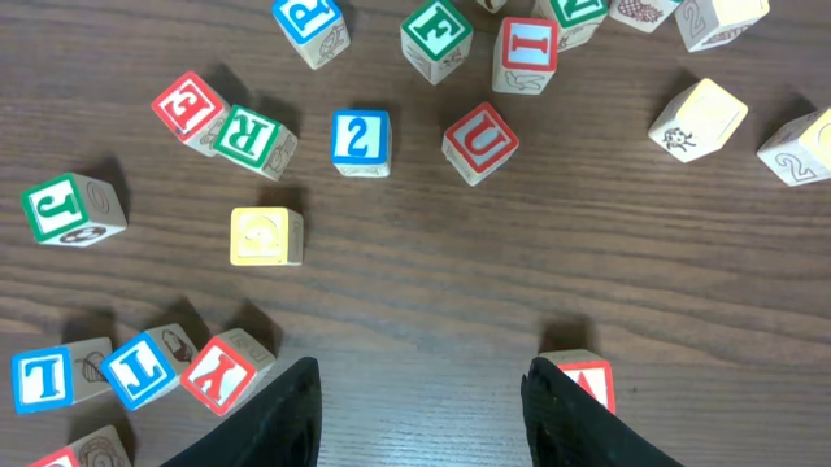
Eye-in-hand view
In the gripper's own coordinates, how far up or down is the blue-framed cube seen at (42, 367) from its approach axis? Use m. Move 0.084 m down.
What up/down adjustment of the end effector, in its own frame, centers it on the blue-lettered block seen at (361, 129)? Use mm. Go 23 mm up.
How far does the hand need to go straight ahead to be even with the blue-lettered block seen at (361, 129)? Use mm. About 156 mm along the axis.
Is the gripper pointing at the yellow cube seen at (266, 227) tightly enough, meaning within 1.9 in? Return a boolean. false
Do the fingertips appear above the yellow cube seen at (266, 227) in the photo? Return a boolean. False.
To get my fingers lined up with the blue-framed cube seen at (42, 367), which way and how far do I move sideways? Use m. 0.193 m to the left.
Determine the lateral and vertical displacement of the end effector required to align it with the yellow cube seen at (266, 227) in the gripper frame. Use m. It's 0.079 m to the left and 0.022 m down in the gripper's frame.
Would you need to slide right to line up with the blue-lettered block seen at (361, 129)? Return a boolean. false
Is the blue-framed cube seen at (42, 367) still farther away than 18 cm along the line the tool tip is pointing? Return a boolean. false
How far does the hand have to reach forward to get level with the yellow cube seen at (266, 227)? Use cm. 12.9 cm forward.
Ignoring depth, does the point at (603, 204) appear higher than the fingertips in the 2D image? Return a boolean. True.
